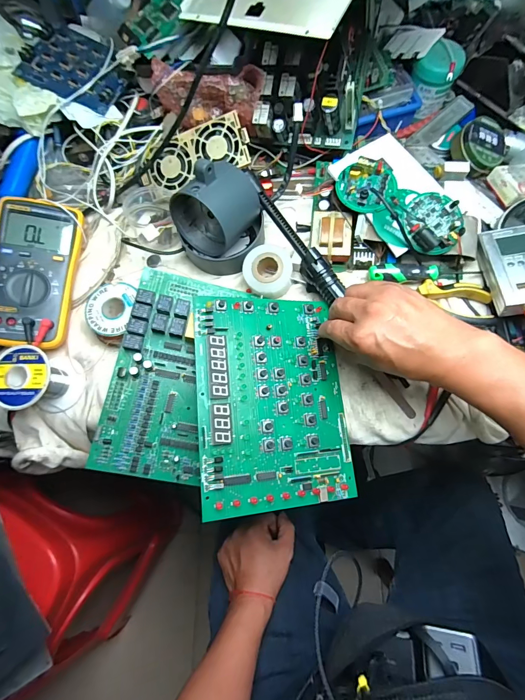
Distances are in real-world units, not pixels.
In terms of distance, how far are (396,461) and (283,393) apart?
814 millimetres

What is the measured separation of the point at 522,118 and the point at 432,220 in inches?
10.74

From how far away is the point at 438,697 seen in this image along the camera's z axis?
0.299m

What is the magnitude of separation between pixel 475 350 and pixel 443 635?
29.3cm

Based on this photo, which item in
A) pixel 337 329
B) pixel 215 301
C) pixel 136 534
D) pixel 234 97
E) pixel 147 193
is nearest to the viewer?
pixel 337 329

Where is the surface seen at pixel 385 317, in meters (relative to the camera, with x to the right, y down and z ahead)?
(0.108, -0.028, 0.300)

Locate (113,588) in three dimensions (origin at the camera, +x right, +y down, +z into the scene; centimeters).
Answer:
(-38.5, 61.5, 88.6)

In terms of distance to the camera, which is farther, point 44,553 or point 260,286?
point 44,553

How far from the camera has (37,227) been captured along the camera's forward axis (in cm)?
41.1

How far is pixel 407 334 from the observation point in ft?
0.977

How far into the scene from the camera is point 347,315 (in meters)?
0.329

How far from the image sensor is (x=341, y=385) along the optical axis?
1.305 feet

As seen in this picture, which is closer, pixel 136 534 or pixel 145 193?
pixel 145 193

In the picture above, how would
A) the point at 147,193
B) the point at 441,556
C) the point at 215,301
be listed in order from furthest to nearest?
the point at 441,556, the point at 147,193, the point at 215,301

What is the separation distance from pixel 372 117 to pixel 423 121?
0.093m

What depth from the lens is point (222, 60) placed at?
393mm

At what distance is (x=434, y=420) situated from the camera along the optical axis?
37.0 centimetres

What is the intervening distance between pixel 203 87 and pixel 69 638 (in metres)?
1.127

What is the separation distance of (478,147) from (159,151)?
40.9 cm

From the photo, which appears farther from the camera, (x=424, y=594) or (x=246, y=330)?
(x=424, y=594)

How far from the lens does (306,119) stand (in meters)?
0.426

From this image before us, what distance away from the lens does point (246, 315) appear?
37.3cm

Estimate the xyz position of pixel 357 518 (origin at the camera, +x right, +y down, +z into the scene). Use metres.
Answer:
(0.209, 0.372, 0.758)
